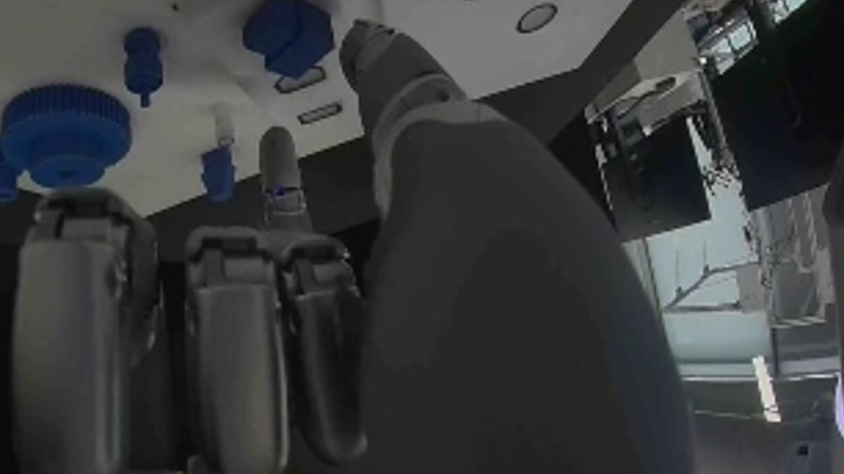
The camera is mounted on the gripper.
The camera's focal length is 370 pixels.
Given a maximum jaw aperture of 1 centimeter, is the round knob narrow enough to be grasped between the jaws?
no
Relative position in the image: is the gear right or left of the round knob?
left
If you start at the gear and move toward the round knob in the picture, do you go down or up?
up
